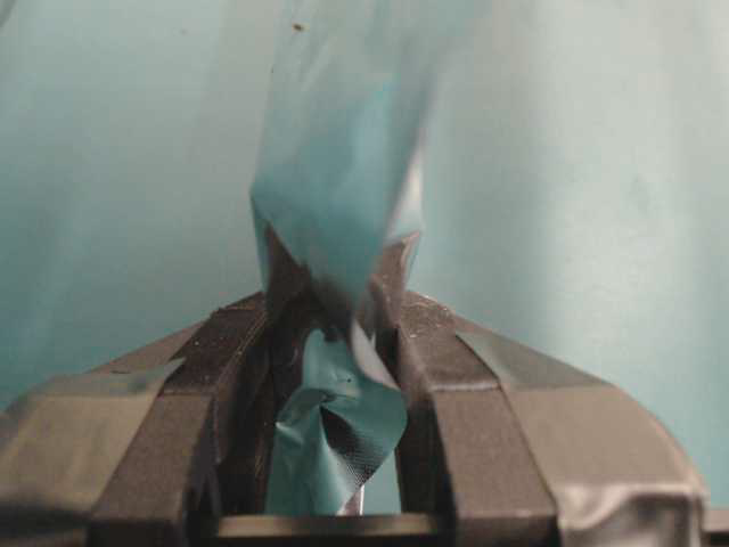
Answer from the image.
1. Estimate the true distance between the spot at (537,252) and the spot at (166,268). Use a full sentence.
The segment joining the spot at (537,252) and the spot at (166,268) has a length of 87 millimeters.
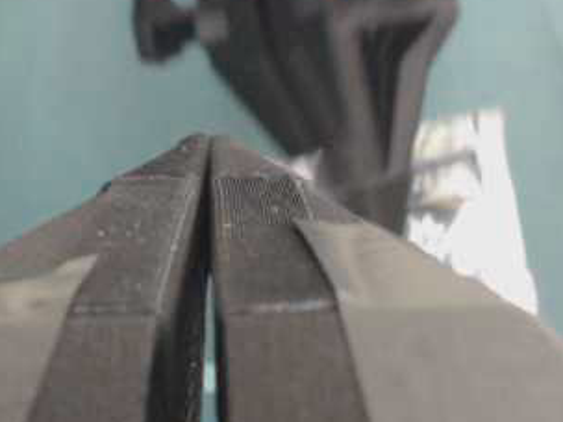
2. Estimate the true distance between the spot at (497,169) and the spot at (562,145). Use a full sentence.
The segment joining the spot at (497,169) and the spot at (562,145) has a length of 36 millimeters.
